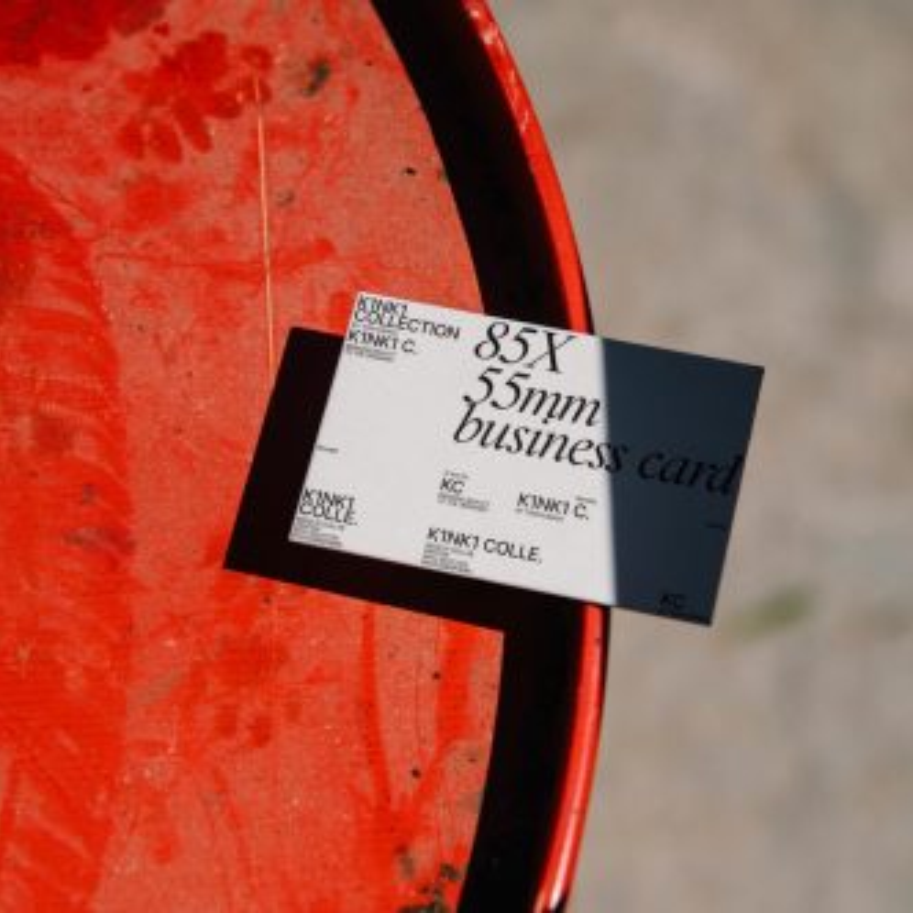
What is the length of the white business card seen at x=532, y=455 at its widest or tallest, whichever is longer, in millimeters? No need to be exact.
I'd say 84 mm.

